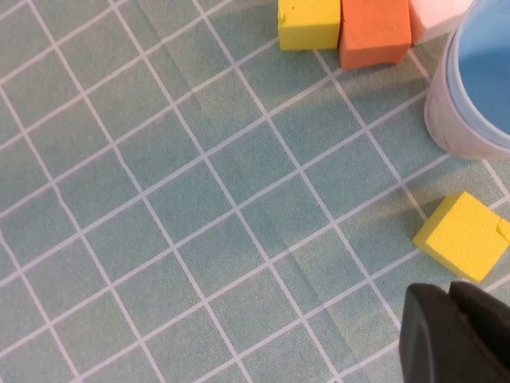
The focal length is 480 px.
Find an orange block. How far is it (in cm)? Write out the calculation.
Position in the image: (376, 25)
Opposite edges: (342, 34), (410, 34)
Size in the image = 410 - 342 = 68 px
True size ≈ 3.8 cm
Depth = focal length · true size / size in the image = 480 · 3.8 / 68 = 26.8 cm
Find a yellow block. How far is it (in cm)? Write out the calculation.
Position in the image: (466, 237)
Opposite edges: (444, 265), (486, 207)
Size in the image = √((486 - 444)² + (265 - 207)²) = 72 px
True size ≈ 3.9 cm
Depth = focal length · true size / size in the image = 480 · 3.9 / 72 = 26.0 cm
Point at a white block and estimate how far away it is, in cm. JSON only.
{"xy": [434, 17], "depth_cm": 27.7}
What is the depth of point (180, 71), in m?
0.333
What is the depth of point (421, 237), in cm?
28.1
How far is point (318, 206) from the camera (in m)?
0.311
